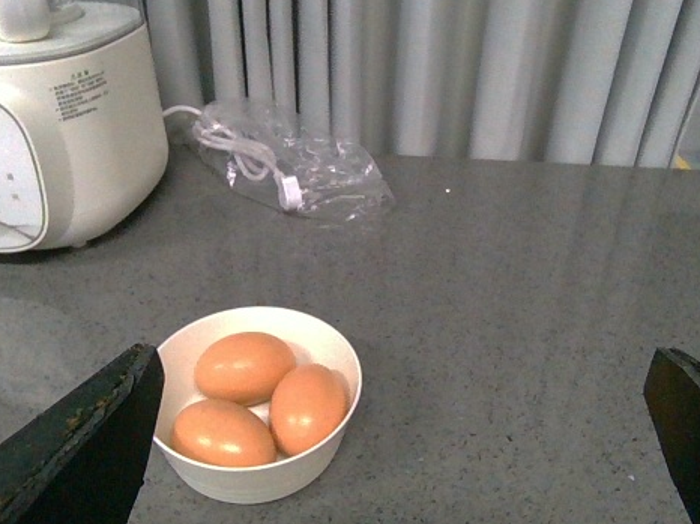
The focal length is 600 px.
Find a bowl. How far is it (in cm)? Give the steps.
Location: (311, 338)
Opposite edges: (252, 504), (263, 306)
Apparent span = sqrt((263 - 252)^2 + (504 - 306)^2) = 198 px
Real span ≈ 11.6 cm
Depth = focal length * real span / apparent span = 600 * 11.6 / 198 = 35.2 cm
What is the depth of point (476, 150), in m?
0.733
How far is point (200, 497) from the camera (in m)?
0.312
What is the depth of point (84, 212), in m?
0.482
